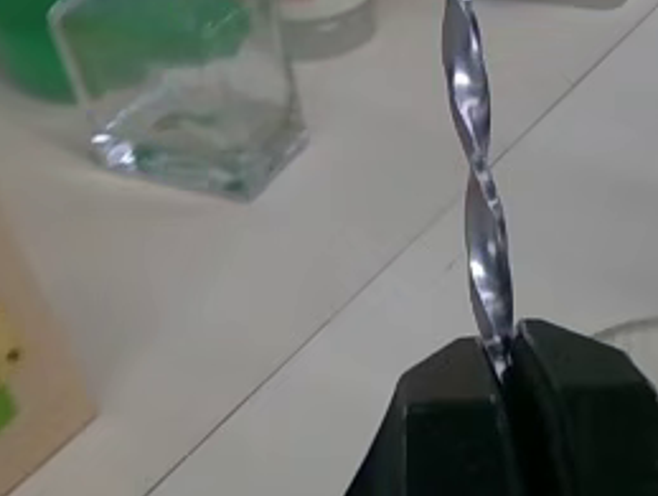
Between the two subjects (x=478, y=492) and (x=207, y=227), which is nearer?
(x=478, y=492)

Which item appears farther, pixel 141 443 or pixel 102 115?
pixel 102 115

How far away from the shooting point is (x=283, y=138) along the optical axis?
46.3 cm

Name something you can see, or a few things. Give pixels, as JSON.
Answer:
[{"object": "long spoon", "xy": [476, 158]}]

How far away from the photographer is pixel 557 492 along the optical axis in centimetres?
6.8

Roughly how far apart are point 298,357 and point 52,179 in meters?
0.189

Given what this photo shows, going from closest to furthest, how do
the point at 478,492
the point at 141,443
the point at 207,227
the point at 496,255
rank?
the point at 478,492 < the point at 496,255 < the point at 141,443 < the point at 207,227

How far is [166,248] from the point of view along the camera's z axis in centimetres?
44.2

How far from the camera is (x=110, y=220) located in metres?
0.464

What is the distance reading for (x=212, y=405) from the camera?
0.363 m

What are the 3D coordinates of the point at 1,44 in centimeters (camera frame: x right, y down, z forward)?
(-16.7, -10.3, 53.1)

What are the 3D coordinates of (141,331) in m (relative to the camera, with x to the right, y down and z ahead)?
(-0.073, 0.033, 0.401)

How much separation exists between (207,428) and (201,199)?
14.0 centimetres

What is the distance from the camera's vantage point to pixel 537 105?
1.579 feet

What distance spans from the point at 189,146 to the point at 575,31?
0.726 ft

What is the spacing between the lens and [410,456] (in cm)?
6.9

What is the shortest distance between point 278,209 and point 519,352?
368mm

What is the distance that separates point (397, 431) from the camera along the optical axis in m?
0.072
